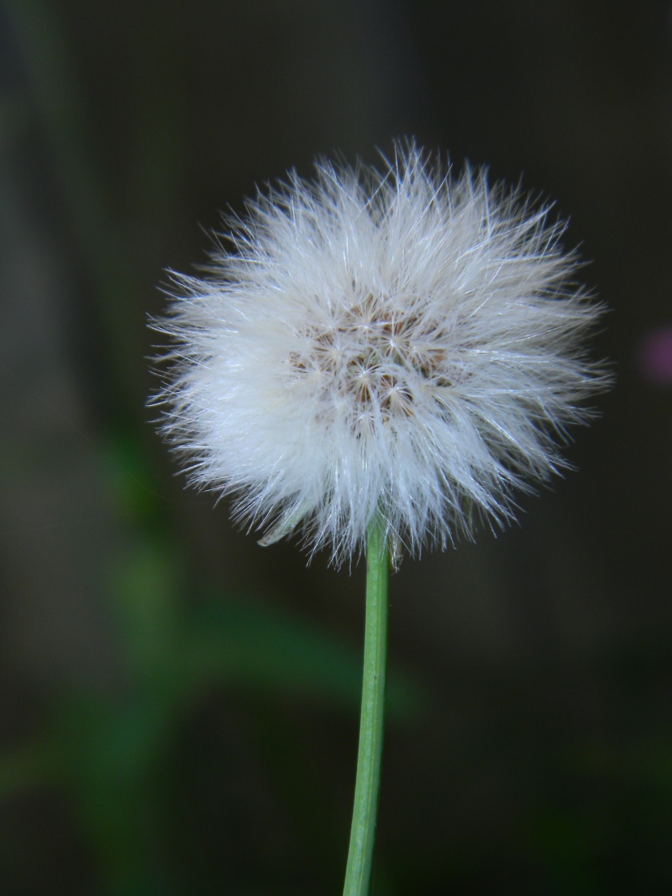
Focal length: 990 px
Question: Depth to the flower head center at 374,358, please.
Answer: About 67 mm

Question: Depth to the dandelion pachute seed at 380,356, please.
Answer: About 67 mm

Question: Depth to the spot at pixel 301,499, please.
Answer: About 68 mm

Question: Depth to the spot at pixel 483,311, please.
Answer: About 69 mm

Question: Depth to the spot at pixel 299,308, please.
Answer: About 69 mm

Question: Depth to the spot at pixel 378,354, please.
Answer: About 67 mm

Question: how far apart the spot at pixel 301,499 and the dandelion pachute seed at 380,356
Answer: About 11 mm

